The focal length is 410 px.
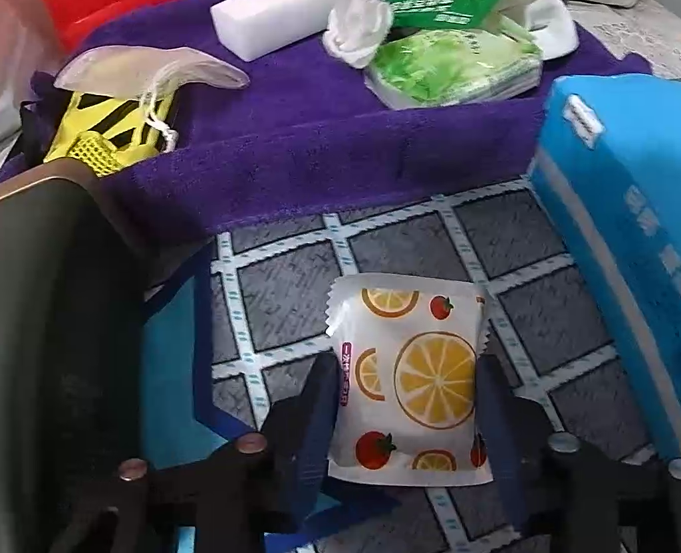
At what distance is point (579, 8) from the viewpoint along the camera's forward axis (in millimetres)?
263

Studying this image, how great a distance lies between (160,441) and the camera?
0.121 meters

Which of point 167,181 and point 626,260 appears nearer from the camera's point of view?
point 626,260

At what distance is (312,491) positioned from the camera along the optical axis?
3.10 inches

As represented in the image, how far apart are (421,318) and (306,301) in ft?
0.140

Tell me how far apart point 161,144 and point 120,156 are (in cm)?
2.2

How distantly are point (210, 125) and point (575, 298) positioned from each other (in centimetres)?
18.5

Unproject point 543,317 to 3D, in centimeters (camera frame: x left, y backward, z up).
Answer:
(-6.9, -12.8, -1.5)

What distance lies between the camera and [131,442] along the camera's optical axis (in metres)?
0.112

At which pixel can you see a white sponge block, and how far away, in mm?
(274, 13), 207 mm

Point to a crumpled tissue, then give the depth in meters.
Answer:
(357,23), 0.158 meters

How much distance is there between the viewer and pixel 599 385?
0.113 meters

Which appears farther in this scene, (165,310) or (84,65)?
(84,65)

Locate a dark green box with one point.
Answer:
(14, 365)

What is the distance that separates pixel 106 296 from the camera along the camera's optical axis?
0.116m

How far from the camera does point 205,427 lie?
0.122 meters

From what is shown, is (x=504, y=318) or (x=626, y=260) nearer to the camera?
(x=626, y=260)

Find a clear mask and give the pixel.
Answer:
(147, 70)

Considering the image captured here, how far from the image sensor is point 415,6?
0.641 feet

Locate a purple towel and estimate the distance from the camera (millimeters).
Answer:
[307, 133], 131 millimeters

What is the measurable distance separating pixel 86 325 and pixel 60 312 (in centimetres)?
1.2

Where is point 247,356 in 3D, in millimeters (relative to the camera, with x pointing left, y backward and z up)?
(31, -132, -26)
